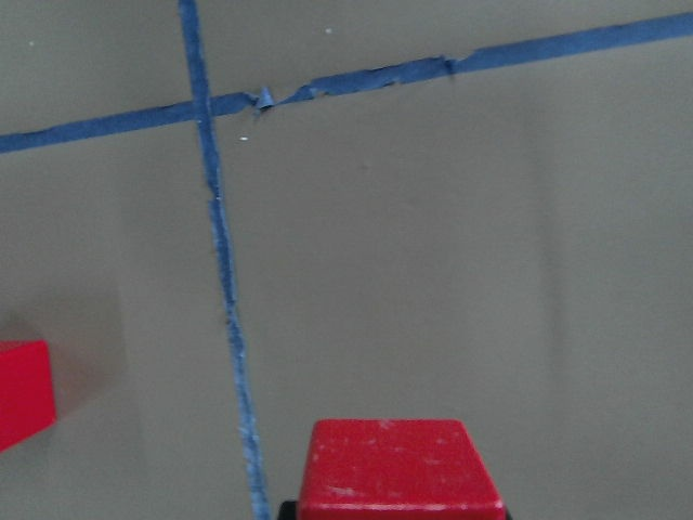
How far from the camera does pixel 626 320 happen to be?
23.6cm

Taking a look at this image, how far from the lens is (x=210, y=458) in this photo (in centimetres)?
27.6

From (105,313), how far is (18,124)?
0.387 feet

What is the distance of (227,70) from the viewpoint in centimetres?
25.9

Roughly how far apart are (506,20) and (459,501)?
8.42 inches

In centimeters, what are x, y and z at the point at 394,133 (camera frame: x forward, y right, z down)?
(24.8, 2.3, -6.2)

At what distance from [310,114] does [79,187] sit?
0.448ft

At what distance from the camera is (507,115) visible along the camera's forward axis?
238 millimetres

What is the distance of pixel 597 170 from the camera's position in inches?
9.18

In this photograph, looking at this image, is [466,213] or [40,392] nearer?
[466,213]

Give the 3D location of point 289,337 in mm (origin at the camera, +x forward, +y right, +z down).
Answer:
(264, -31, 42)

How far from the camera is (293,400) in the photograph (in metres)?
0.266

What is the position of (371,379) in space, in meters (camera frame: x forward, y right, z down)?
(0.259, 0.012, 0.063)

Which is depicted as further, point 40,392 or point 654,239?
point 40,392

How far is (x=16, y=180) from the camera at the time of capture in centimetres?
28.5

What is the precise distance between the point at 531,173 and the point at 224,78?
162 mm

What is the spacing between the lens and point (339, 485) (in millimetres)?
114

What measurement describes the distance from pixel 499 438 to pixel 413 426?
12.5 centimetres

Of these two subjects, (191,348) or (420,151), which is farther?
(191,348)

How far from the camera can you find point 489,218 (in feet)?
0.798

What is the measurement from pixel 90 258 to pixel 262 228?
102 millimetres
